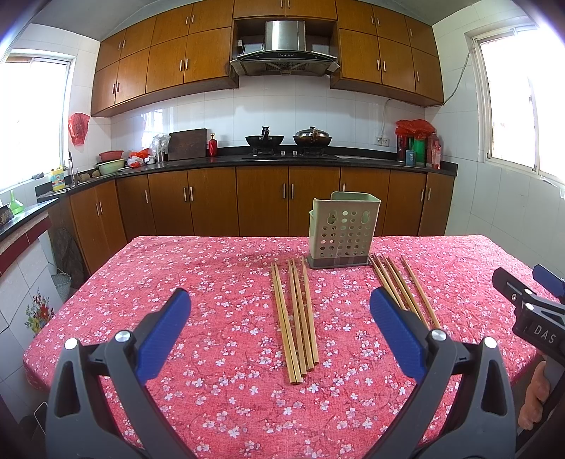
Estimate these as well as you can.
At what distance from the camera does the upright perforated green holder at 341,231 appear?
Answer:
Approximately 1.3 feet.
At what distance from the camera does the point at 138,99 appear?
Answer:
Approximately 4.8 feet.
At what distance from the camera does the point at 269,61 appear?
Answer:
Approximately 4.4 feet.
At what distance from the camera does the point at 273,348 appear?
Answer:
Approximately 0.8 feet.
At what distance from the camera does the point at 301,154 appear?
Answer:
Approximately 5.6 feet.
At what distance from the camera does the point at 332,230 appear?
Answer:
Approximately 1.3 feet.
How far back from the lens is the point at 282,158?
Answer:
Approximately 5.1 feet.
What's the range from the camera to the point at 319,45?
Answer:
Approximately 5.2 feet.
